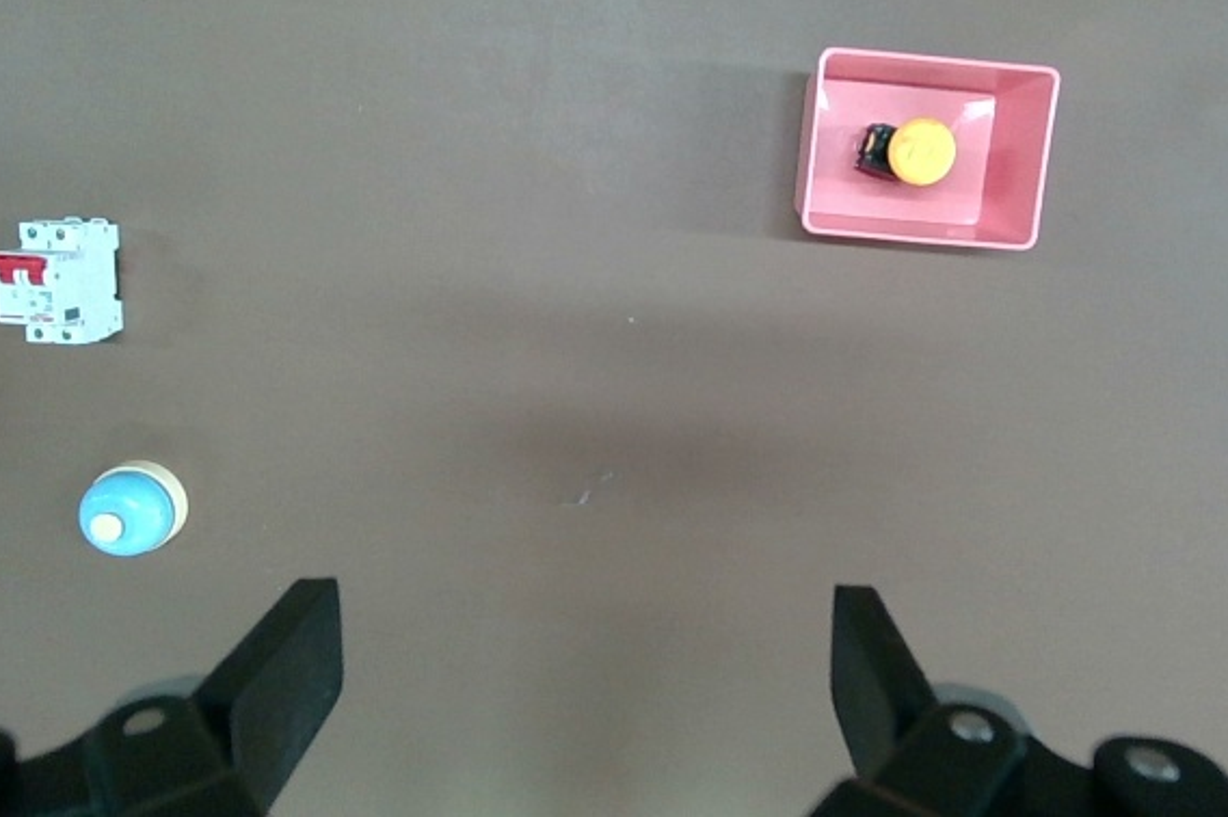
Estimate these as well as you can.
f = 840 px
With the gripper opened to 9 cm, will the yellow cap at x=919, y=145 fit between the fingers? yes
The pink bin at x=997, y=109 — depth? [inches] The camera is 21.8 in from the pink bin at x=997, y=109.
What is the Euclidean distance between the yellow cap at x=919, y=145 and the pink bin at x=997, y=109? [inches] Just about 4.0 in.
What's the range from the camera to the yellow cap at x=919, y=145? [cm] I'd estimate 49.0 cm.
